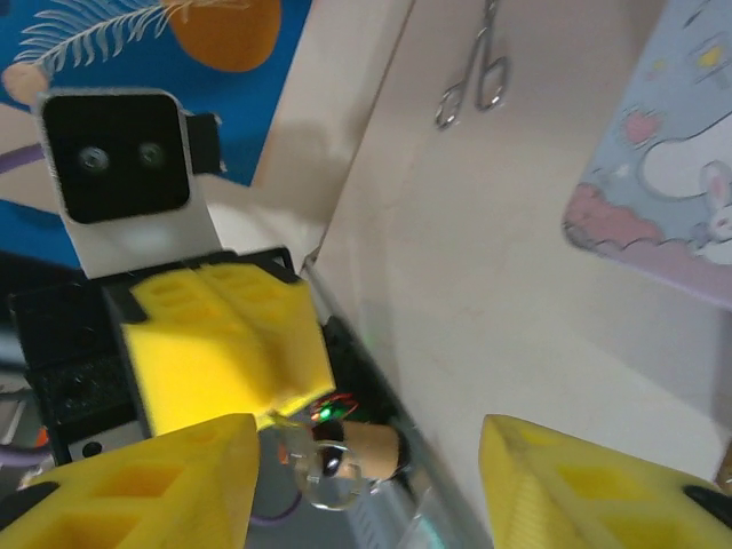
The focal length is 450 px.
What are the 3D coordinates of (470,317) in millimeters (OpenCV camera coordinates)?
(82, 33, 346)

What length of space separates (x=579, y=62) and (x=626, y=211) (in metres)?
0.200

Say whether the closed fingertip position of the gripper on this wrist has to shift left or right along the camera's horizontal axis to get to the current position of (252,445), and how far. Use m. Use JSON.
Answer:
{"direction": "left", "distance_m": 0.024}

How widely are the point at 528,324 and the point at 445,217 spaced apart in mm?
154

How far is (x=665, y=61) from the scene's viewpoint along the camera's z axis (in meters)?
0.166

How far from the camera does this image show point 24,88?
0.580 m

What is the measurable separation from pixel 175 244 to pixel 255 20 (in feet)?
1.909

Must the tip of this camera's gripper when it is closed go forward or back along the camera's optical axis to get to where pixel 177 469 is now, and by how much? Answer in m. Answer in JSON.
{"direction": "back", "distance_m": 0.023}

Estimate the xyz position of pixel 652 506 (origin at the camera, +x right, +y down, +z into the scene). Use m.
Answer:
(0.039, 0.031, 0.060)

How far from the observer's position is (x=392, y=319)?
1.497ft

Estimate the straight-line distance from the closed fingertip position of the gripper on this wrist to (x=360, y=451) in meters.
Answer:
0.281

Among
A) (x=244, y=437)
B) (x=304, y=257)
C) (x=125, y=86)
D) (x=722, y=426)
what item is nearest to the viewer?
(x=244, y=437)

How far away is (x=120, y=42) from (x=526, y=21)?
1.699ft

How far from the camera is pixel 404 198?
504 mm

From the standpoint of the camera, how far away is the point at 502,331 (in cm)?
31.2

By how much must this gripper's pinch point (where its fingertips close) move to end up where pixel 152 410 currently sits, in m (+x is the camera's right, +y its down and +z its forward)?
(-0.053, -0.001, 0.014)

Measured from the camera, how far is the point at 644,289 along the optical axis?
0.746 ft

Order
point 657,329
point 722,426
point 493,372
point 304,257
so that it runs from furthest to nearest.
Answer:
1. point 304,257
2. point 493,372
3. point 657,329
4. point 722,426

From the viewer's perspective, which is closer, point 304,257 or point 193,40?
point 193,40

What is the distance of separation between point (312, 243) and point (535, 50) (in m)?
0.488

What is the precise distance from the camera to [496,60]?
40.5 cm

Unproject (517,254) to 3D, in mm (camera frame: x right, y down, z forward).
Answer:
(109, -14, 317)

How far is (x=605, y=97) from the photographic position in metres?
0.282

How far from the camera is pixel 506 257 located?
12.88 inches

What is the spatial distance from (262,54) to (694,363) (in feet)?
2.124

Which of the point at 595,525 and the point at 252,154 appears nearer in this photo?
the point at 595,525

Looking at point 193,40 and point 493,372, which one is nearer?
point 493,372
